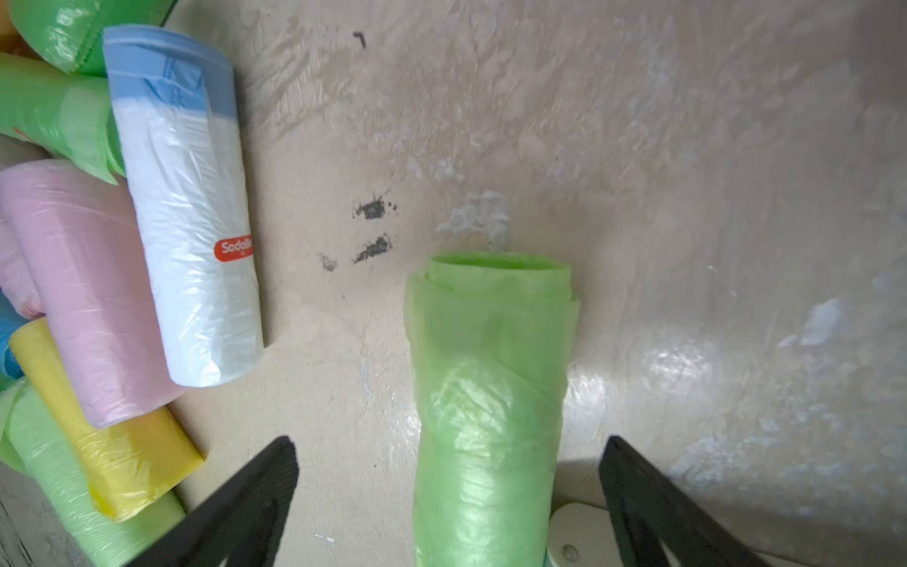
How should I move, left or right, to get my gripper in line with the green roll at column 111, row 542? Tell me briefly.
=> From what I can see, left.
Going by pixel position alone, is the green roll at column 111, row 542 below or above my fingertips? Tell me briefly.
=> The green roll at column 111, row 542 appears below the fingertips in the frame.
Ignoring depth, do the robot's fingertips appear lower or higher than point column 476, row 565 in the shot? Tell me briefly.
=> In the shot, the robot's fingertips appear higher than point column 476, row 565.
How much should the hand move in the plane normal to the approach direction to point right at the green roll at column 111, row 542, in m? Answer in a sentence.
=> To line the gripper up with the green roll at column 111, row 542 in its own frame, it should move 0.231 m left and 0.158 m down.
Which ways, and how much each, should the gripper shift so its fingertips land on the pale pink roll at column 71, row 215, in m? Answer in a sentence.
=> It needs 0.202 m left, 0.042 m up and 0.101 m forward.
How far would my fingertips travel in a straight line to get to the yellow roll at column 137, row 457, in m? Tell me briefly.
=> 0.238 m, roughly.
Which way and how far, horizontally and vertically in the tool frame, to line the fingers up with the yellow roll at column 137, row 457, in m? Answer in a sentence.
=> Aligning the claw with the yellow roll at column 137, row 457 in the gripper's frame takes 0.204 m left and 0.100 m down.
